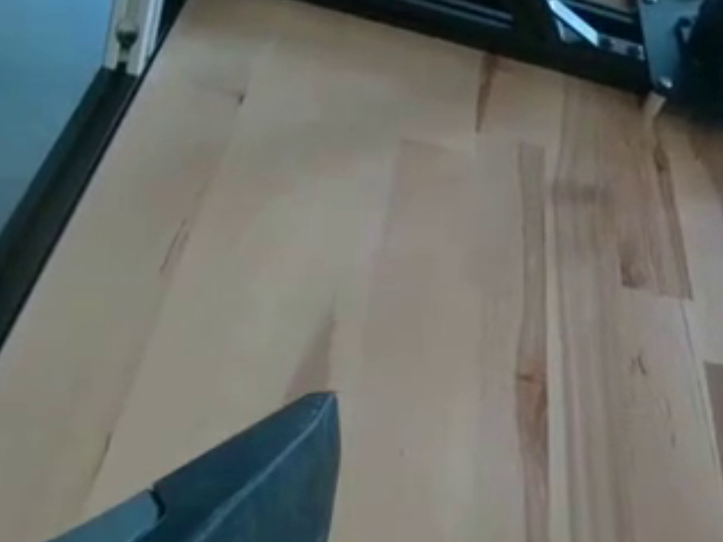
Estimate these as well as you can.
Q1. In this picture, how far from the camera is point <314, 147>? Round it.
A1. 42 cm or so.

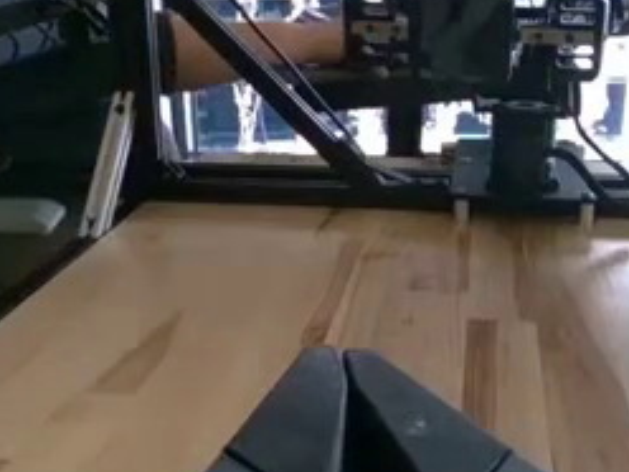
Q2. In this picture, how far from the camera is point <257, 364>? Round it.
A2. 50 cm or so.

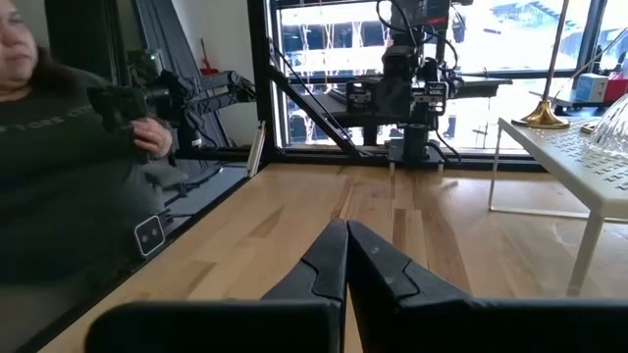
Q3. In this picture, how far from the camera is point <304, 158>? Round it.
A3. 81 cm or so.

